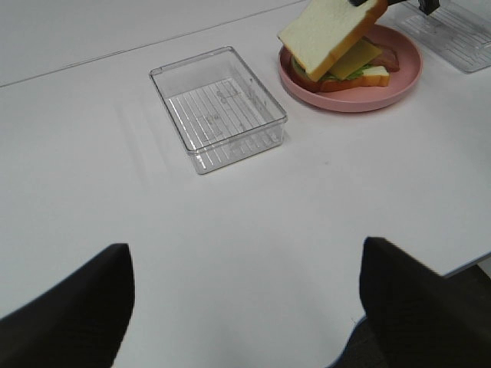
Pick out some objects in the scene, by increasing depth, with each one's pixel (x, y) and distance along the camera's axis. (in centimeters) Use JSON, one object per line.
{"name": "pink plate", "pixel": [360, 99], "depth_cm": 54.2}
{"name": "green lettuce", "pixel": [358, 73], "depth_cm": 55.0}
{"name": "clear plastic basket", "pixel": [222, 114], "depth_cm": 55.1}
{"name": "yellow cheese slice", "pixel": [363, 51], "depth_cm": 56.7}
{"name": "ham slice", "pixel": [388, 57], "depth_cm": 57.0}
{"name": "clear plastic basket", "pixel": [456, 33], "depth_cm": 63.7}

